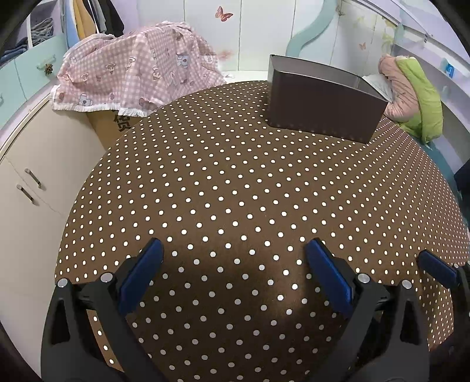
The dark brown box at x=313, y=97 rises 66 mm from the tabletop.
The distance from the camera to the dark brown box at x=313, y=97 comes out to 157 mm.
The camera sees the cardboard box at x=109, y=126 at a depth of 718 mm.
